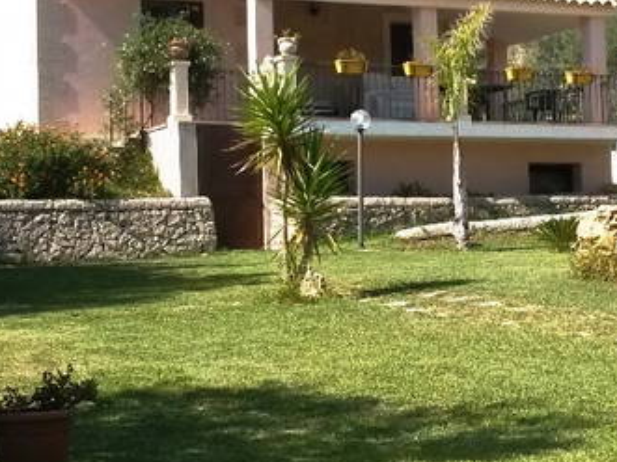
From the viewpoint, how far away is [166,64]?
2073 cm

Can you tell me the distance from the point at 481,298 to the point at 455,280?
63.0 inches

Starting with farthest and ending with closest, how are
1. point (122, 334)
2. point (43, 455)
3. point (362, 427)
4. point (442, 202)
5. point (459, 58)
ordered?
point (442, 202)
point (459, 58)
point (122, 334)
point (362, 427)
point (43, 455)

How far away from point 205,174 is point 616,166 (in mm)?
15097

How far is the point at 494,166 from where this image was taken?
2295cm

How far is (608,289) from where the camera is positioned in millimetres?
12632

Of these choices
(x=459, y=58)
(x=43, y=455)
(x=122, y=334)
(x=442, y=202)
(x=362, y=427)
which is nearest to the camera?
(x=43, y=455)

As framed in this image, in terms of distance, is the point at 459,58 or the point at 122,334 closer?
the point at 122,334

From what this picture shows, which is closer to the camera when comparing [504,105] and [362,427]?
[362,427]

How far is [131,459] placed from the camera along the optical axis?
6.06 metres

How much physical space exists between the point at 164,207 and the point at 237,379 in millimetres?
10696

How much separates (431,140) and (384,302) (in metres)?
10.6

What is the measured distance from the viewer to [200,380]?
27.1ft

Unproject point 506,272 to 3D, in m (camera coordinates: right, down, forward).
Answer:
(2.23, 0.47, 14.42)

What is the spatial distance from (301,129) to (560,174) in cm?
1242

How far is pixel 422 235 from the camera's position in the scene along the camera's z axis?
19024 millimetres

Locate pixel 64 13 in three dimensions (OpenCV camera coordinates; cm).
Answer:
(-415, -370, 2184)

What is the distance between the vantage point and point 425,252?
17506mm

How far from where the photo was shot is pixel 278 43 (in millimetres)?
19115

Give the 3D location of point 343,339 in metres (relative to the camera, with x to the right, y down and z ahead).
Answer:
(0.27, 0.82, 9.76)

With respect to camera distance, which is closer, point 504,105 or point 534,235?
point 534,235

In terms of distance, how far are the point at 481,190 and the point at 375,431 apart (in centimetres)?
1661

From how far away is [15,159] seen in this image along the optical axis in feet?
61.4
